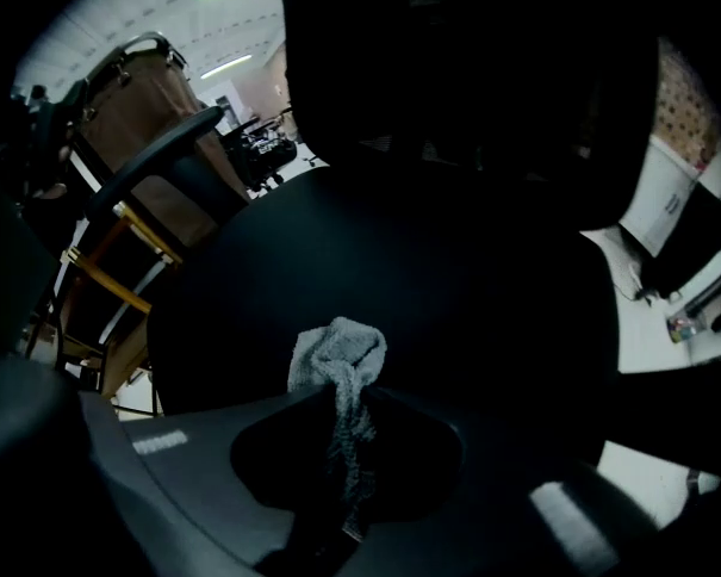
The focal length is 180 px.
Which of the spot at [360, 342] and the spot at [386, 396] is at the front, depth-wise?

The spot at [386, 396], by the look of it.

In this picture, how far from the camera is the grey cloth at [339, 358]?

Looks like 10.4 cm.

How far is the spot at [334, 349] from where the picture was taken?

Its depth is about 10.5 cm.

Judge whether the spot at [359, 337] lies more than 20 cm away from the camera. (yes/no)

No.

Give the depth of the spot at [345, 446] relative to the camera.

Depth: 8.3 cm.

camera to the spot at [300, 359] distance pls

Its depth is about 11.3 cm.

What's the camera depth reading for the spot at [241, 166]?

Close to 78.1 cm.

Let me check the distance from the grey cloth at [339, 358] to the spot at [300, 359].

roughly 2.9 cm

